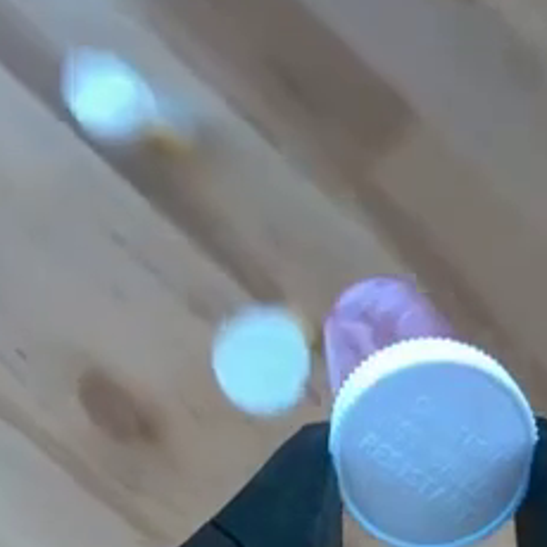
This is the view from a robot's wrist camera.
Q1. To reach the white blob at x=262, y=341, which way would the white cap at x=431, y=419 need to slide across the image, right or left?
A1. Left

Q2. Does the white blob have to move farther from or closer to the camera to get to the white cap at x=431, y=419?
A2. Closer

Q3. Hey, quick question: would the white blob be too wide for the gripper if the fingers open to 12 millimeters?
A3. Yes

